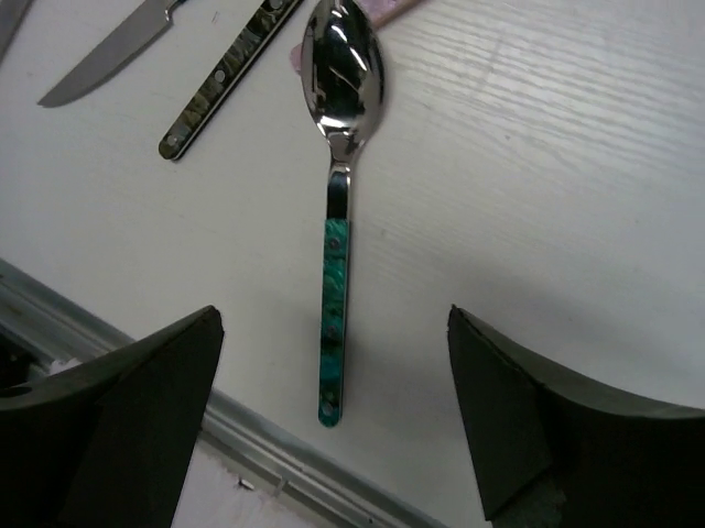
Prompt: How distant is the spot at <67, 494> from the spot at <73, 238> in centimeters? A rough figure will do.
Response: 26cm

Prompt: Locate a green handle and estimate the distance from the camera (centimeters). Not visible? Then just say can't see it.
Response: <336, 288>, 22cm

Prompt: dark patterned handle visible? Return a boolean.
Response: true

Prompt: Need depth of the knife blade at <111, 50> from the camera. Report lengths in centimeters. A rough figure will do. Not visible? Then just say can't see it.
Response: 25cm

